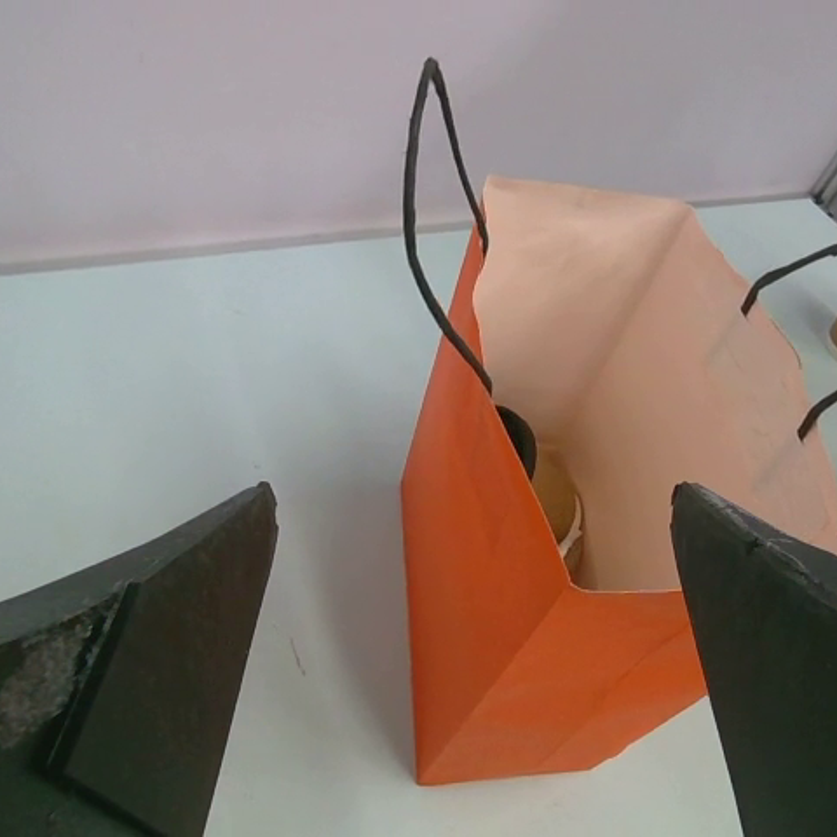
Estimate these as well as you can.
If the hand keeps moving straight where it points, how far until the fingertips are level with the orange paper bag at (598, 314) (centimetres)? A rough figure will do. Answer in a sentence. The fingertips would draw level with the orange paper bag at (598, 314) after a forward move of 23 cm.
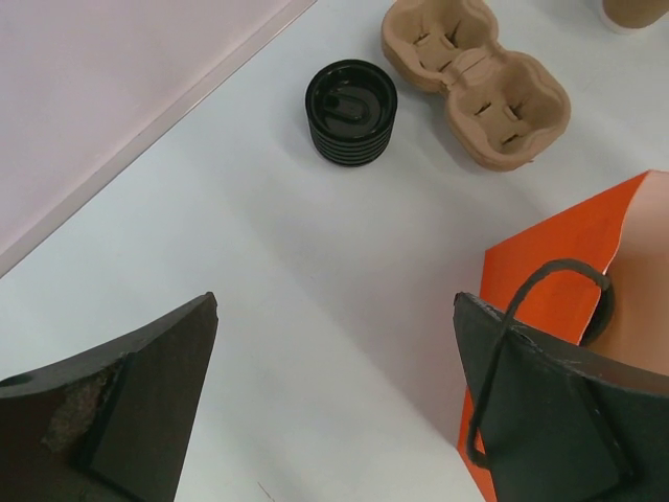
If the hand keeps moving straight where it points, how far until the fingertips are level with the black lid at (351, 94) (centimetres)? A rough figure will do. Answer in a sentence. The fingertips would draw level with the black lid at (351, 94) after a forward move of 31 cm.
